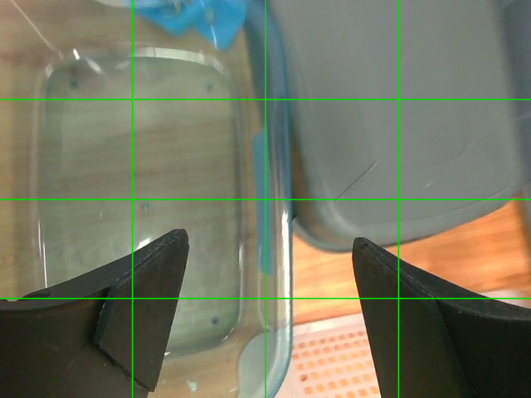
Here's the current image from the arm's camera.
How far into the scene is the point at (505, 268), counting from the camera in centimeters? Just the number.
38.1

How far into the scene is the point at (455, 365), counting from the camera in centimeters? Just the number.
6.5

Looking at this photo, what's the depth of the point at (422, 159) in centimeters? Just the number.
29.7

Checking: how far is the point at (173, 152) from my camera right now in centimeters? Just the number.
32.0

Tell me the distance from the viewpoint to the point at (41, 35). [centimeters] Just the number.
29.7

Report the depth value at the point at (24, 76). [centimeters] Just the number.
29.5

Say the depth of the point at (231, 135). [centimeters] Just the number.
33.0

